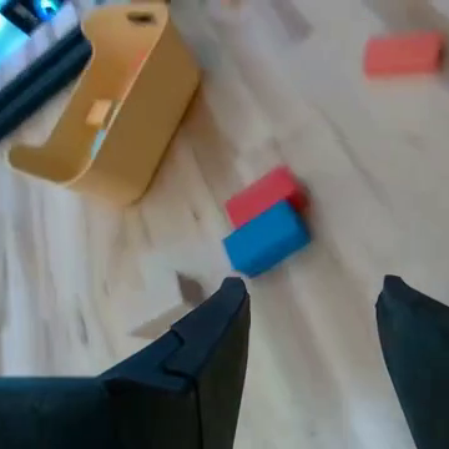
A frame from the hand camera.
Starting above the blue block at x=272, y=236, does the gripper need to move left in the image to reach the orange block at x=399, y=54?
No.
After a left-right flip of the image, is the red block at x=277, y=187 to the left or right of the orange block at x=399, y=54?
Right.
